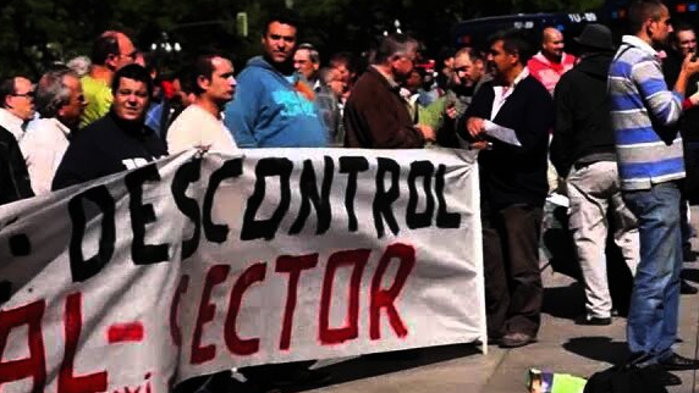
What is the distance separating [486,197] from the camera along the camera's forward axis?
13758 millimetres

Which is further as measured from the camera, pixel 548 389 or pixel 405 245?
pixel 405 245

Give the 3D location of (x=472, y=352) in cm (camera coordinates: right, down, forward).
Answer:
(70, 89, 1336)

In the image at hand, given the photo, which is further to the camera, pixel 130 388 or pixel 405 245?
pixel 405 245

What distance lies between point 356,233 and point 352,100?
1302mm

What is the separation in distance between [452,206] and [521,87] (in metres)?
0.92

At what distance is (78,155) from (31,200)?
105 cm

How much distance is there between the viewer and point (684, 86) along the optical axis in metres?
11.9

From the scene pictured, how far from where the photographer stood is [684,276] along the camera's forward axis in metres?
16.9

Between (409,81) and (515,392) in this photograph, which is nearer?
(515,392)

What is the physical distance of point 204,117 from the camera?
11738 mm

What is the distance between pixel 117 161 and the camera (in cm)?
1100

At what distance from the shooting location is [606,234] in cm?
1404

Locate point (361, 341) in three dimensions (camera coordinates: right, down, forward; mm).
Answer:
(62, 772, 12421)

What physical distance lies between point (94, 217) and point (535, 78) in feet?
13.3

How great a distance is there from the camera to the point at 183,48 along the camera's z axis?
252 feet

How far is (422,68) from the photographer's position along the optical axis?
2708cm

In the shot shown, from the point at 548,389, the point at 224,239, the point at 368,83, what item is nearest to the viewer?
the point at 548,389

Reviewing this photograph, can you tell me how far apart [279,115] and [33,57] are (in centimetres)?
5709

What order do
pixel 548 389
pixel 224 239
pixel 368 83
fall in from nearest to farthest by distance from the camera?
pixel 548 389
pixel 224 239
pixel 368 83

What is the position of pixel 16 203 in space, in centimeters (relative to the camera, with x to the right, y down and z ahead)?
(-141, 3, 994)

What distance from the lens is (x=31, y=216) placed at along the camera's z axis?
33.0 ft

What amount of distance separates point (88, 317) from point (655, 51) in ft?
11.0
